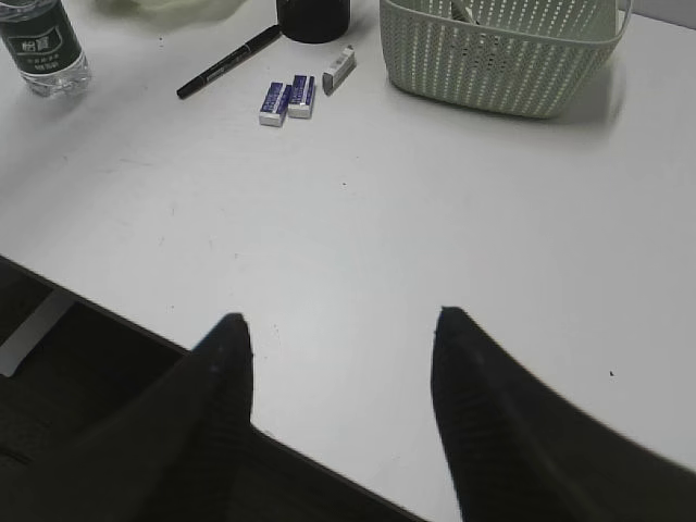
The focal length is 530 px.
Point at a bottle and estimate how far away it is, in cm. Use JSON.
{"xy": [37, 33], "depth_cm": 44.8}
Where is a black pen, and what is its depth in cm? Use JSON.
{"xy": [272, 33], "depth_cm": 56.0}
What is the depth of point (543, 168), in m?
0.45
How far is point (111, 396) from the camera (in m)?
1.11
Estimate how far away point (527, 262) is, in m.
0.40
